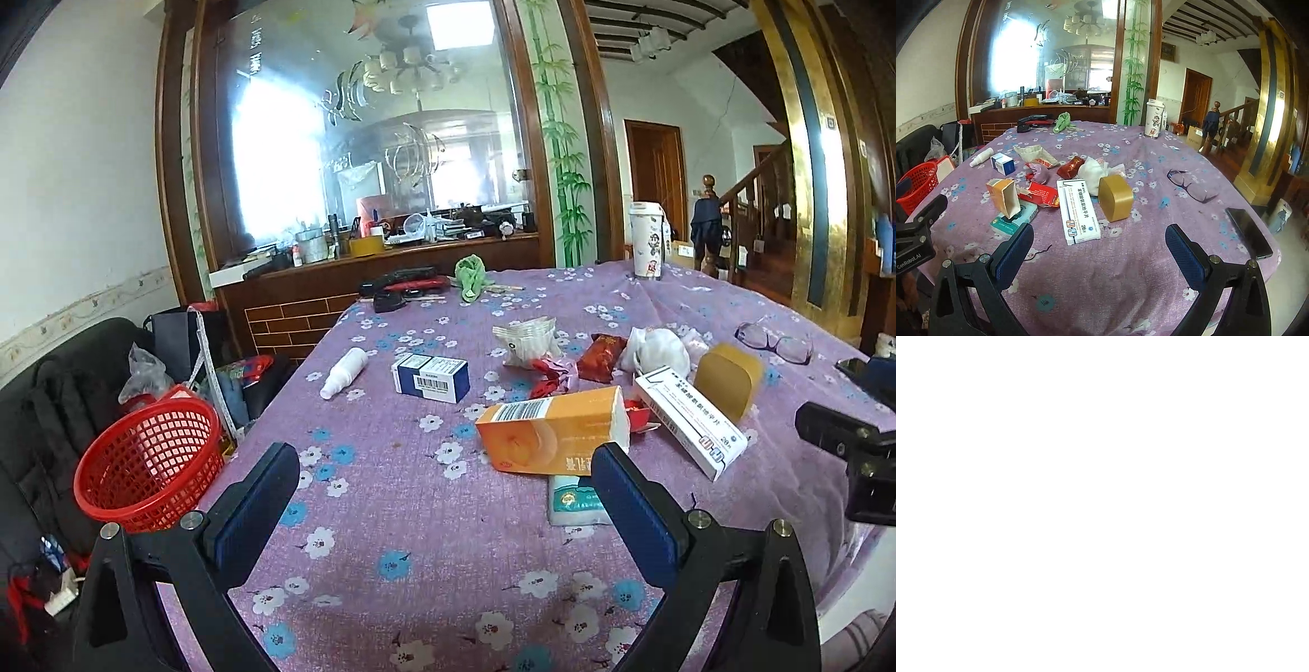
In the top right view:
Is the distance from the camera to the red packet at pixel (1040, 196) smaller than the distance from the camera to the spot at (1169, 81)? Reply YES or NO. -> YES.
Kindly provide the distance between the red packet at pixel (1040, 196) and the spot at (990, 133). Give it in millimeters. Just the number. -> 1186
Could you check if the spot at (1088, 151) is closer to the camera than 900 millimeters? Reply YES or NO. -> YES.
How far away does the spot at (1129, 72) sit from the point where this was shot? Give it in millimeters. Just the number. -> 936
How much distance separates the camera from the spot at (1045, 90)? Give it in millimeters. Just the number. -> 1000
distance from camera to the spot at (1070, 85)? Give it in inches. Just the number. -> 40.3
